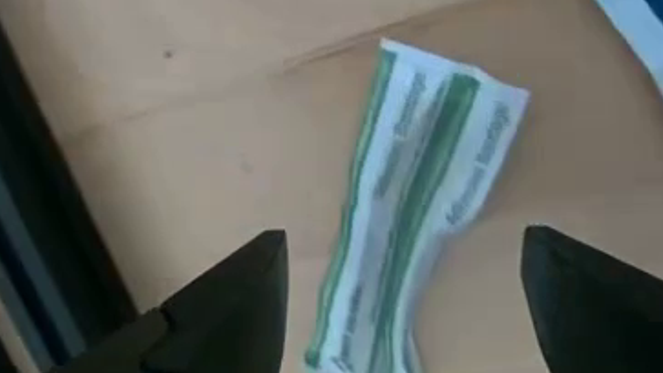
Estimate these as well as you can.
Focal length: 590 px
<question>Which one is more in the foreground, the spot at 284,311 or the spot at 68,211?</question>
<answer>The spot at 284,311</answer>
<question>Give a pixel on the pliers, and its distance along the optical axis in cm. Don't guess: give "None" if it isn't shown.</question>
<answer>None</answer>
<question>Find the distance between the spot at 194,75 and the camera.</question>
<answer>13.9 cm</answer>
